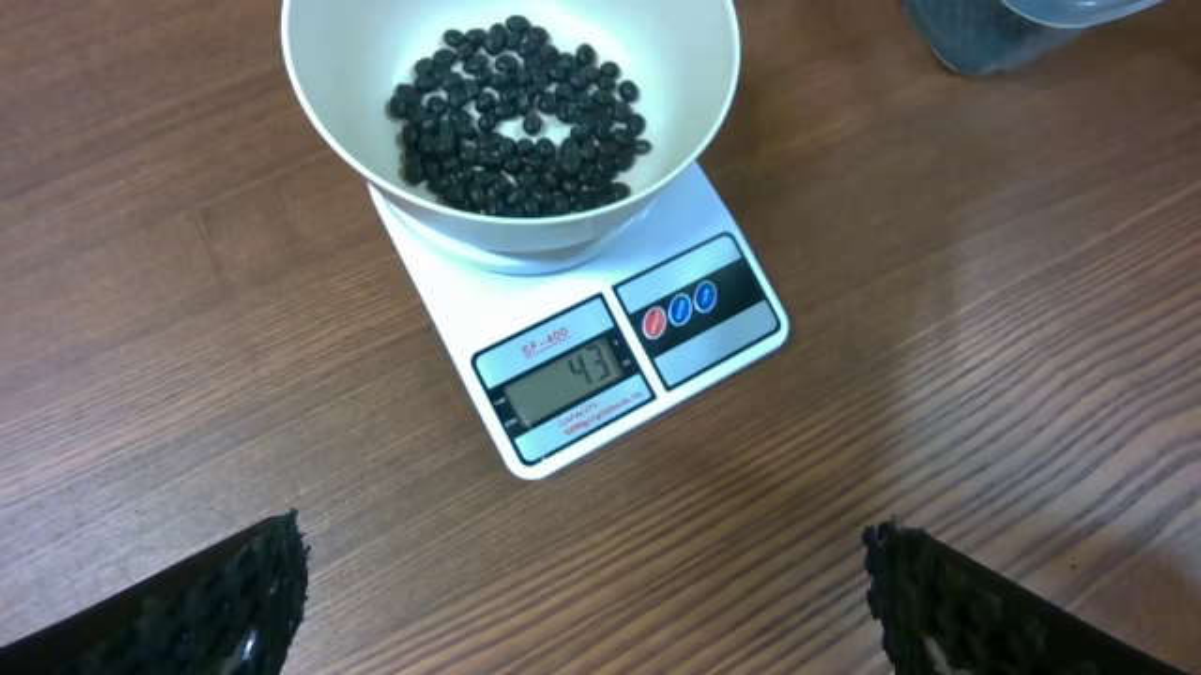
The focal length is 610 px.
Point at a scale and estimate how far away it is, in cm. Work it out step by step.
Location: (597, 329)
Endpoints: (444, 340), (719, 203)
Size in pixels = sqrt((719 - 444)**2 + (340 - 203)**2) = 307 px
Actual size ~ 14.8 cm
Depth = focal length * actual size / size in pixels = 610 * 14.8 / 307 = 29.4 cm
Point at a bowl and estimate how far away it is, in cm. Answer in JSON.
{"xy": [357, 40], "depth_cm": 25.0}
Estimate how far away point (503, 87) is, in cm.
28.4
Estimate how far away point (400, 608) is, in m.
0.258
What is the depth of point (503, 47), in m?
0.290
